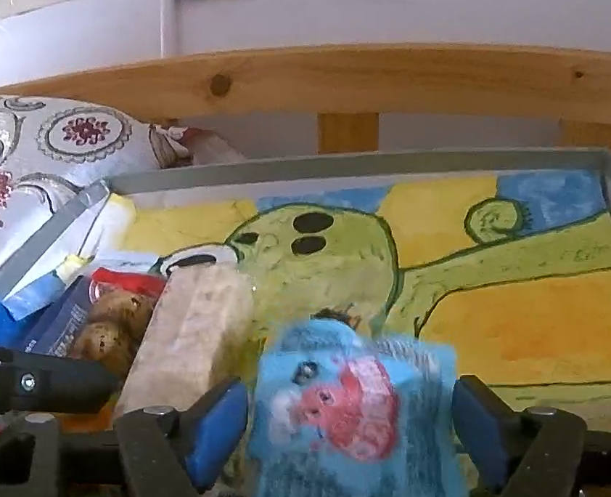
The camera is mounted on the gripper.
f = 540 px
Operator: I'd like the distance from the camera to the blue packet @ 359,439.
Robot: 4.9 inches
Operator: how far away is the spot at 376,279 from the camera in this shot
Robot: 10.7 inches
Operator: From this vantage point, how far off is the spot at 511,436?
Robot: 3.6 inches
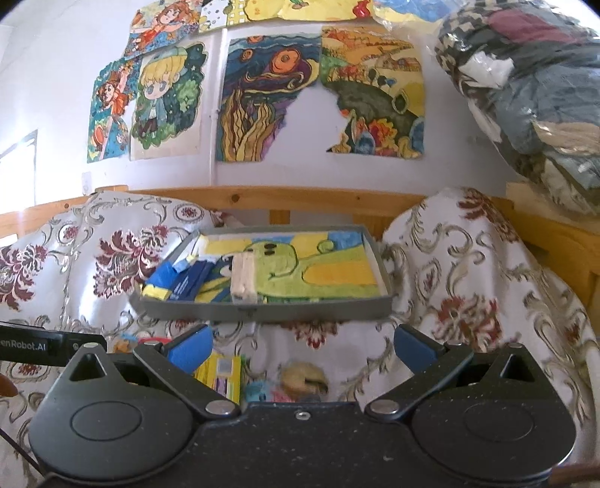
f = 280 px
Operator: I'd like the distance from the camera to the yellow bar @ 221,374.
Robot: 10.6 inches
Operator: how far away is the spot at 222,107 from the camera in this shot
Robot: 25.1 inches
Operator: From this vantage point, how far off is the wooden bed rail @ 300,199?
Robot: 24.2 inches
